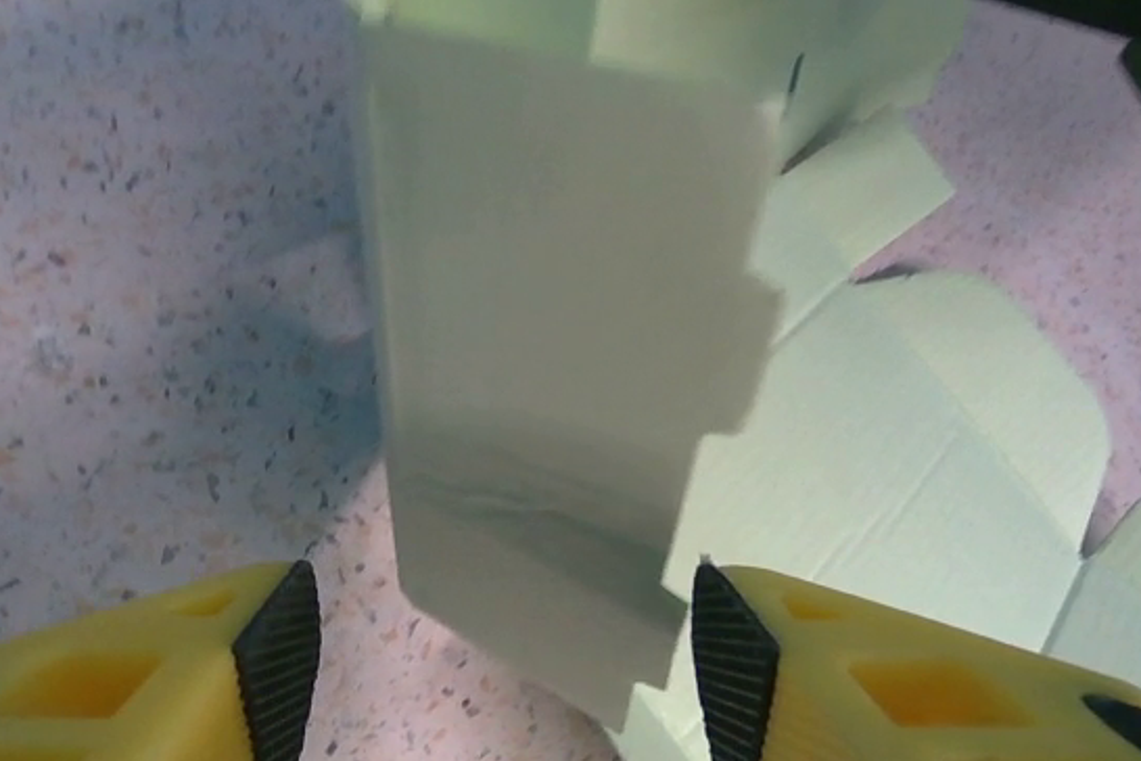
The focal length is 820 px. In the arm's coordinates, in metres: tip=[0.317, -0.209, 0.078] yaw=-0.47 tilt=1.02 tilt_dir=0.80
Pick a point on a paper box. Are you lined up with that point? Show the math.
Paper box: pixel (559, 310)
Going straight down, the gripper lands at: (350, 649)
Gap right in the picture ~ -0.007 m (measured in the arm's xy plane; from this camera angle, the point appears right of the landing spot)
Gap up in the picture ~ 0.025 m
Picture right, in the arm's axes = (cos(yaw), sin(yaw)) = (cos(-0.47), sin(-0.47)) = (0.892, -0.453)
Picture up, in the arm's axes = (-sin(yaw), cos(yaw)) = (0.453, 0.892)
Move = gap right * picture right + gap up * picture up = -0.007 * (0.892, -0.453) + 0.025 * (0.453, 0.892) = (0.005, 0.025) m
Target = tip + move = (0.317, -0.209) + (0.005, 0.025) = (0.322, -0.184) m
Length of the move = sqrt(0.005**2 + 0.025**2) = 0.025 m
Lined up (within 0.02 m)? 0.025 >= 0.02, so no
